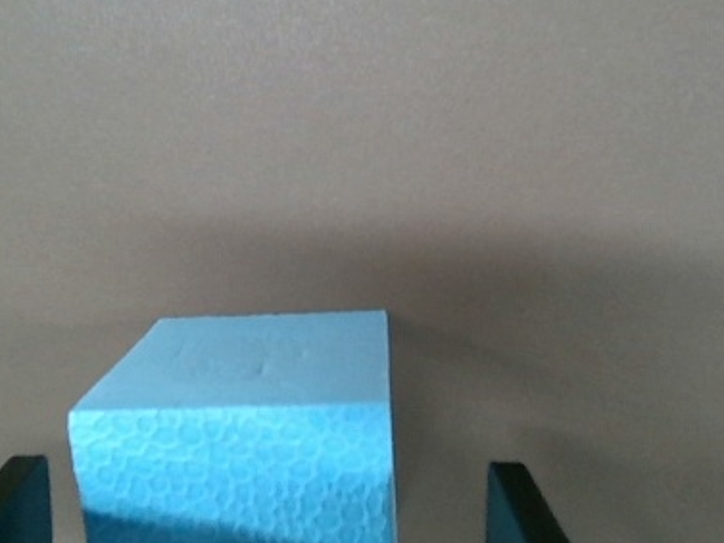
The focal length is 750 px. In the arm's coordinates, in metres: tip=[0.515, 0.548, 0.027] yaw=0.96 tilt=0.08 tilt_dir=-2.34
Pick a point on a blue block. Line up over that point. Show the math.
Blue block: pixel (231, 448)
Going straight down, the gripper lands at: (274, 476)
Error right in the image ≈ -0.003 m
Error up in the image ≈ 0.021 m
Image right, in the arm's axes = (cos(yaw), sin(yaw)) = (cos(0.96), sin(0.96)) = (0.574, 0.819)
Image up, in the arm's axes = (-sin(yaw), cos(yaw)) = (-0.819, 0.574)
Move = error right × image right + error up × image up = -0.003 × (0.574, 0.819) + 0.021 × (-0.819, 0.574) = (-0.019, 0.010) m
Goal = tip + move = (0.515, 0.548) + (-0.019, 0.010) = (0.496, 0.558) m
Distance to move = √((-0.019)² + 0.010²) = 0.021 m
Lined up to begin with (within 0.02 m)? 0.021 ≥ 0.02, so no
